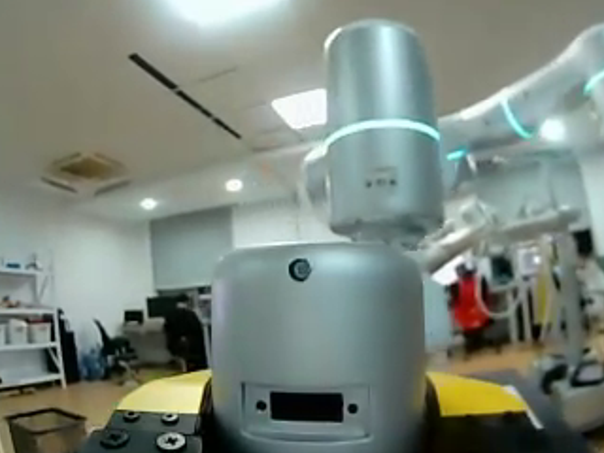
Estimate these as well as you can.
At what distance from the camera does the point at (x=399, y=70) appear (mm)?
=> 306 mm
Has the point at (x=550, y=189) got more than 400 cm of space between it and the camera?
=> No
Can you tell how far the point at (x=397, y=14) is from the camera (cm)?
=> 231.0 cm
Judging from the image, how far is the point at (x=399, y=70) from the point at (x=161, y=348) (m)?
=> 5.698 m
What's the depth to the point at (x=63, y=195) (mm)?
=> 4840 mm
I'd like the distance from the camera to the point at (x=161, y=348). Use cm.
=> 527.0 cm
